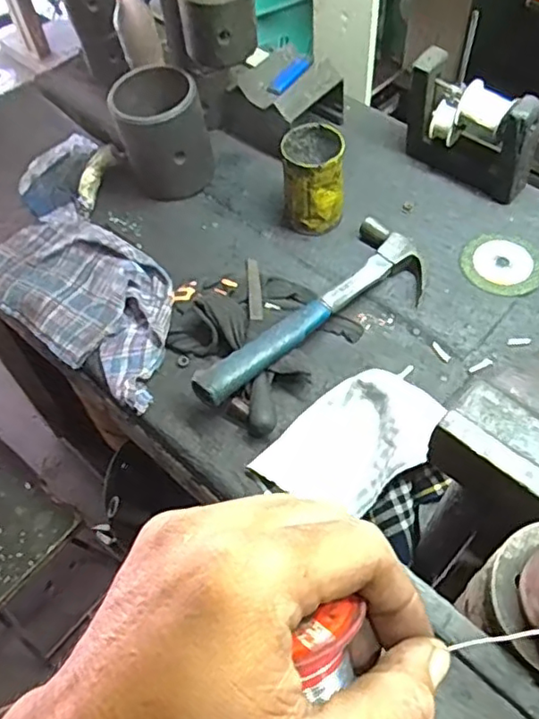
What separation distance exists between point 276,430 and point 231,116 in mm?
492

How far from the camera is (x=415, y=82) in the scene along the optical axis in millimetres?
768

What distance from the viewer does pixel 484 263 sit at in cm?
74.8

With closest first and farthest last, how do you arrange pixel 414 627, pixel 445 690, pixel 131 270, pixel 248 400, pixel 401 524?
pixel 414 627 → pixel 445 690 → pixel 401 524 → pixel 248 400 → pixel 131 270

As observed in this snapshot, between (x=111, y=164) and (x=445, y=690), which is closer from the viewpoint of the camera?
(x=445, y=690)

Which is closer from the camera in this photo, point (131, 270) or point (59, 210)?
point (131, 270)

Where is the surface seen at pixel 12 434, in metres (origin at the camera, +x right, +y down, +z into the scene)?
(-0.691, 0.202, 1.638)

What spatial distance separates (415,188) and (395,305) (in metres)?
0.208

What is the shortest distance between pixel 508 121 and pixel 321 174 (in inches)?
8.72

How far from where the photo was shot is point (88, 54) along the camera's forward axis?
975mm

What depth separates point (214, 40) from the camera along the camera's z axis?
72.6 centimetres

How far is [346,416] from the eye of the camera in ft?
2.015

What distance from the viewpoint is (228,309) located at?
708 mm

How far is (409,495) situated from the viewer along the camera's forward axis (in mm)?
545

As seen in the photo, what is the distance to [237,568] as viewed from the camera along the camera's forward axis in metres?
0.155

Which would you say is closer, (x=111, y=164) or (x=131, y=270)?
(x=131, y=270)

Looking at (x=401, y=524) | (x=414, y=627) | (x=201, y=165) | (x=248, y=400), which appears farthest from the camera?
(x=201, y=165)

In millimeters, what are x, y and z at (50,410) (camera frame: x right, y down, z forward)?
(-471, 110, 1311)

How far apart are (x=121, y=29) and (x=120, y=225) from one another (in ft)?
0.901

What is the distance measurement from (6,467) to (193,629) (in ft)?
3.085

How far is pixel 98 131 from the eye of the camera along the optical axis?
3.444 feet

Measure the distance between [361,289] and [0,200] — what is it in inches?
20.82

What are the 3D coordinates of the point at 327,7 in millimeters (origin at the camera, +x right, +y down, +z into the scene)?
(98, -590, 1022)
